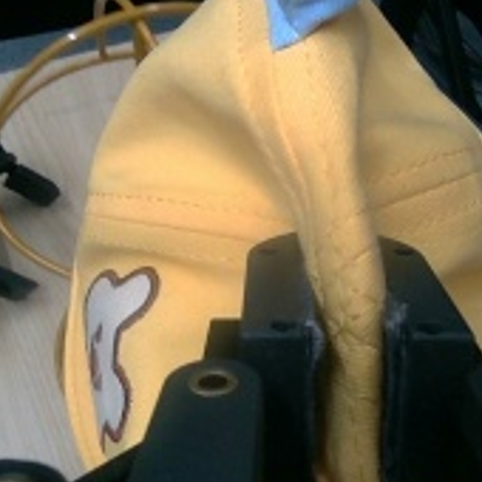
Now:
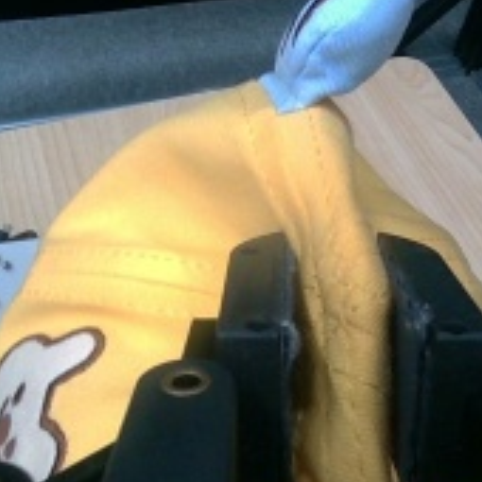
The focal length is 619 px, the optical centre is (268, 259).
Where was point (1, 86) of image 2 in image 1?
out of view
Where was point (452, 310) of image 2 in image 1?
on the gripper
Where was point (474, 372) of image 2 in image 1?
on the gripper
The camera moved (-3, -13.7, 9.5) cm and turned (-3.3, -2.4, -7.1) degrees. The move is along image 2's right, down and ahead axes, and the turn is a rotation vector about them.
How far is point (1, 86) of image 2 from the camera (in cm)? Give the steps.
Same point in image 1: out of view, so can't triangulate
Estimated depth ≈ 134.1 cm
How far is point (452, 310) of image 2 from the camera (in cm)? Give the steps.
Same point in image 1: it moves with the camera, so can't triangulate
Estimated depth ≈ 8.0 cm
